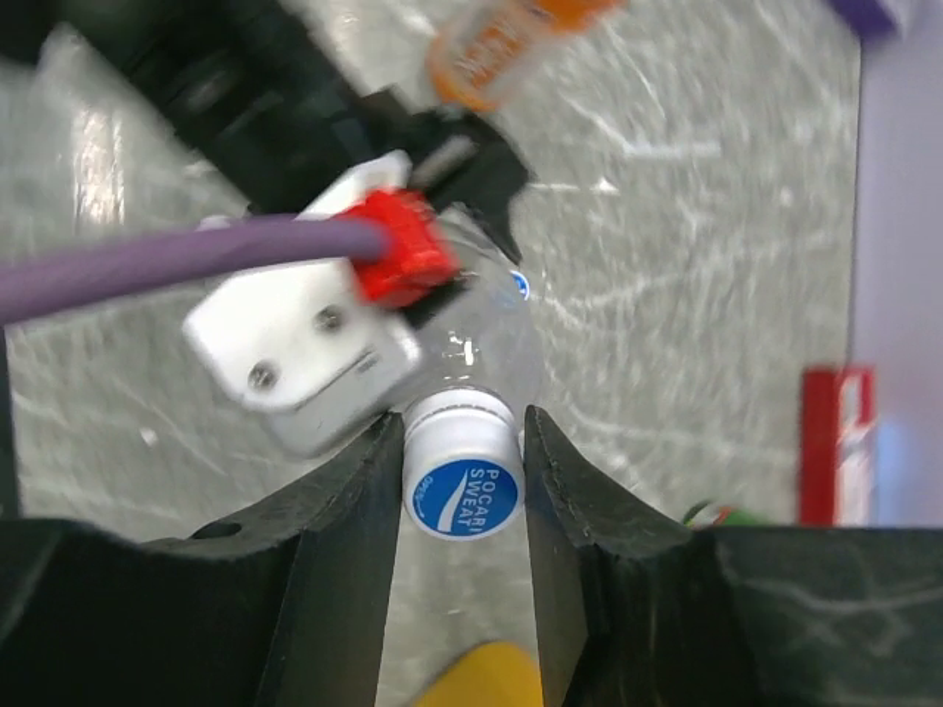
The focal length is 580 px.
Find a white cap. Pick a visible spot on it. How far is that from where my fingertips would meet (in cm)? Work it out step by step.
Where the fingertips would meet: pixel (461, 422), depth ≈ 14.9 cm
White cap: pixel (463, 467), depth ≈ 12.9 cm
Ahead = object depth - fingertip depth = 12.9 - 14.9 = -2.0 cm
Right of the fingertips ≈ 0.1 cm
Down from the fingertips ≈ 0.8 cm
Total distance = sqrt(ahead^2 + right^2 + down^2) = sqrt((-2.0)^2 + 0.1^2 + 0.8^2) = 2.2 cm
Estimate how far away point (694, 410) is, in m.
0.53
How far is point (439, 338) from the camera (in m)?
0.14
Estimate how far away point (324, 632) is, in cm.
7.7
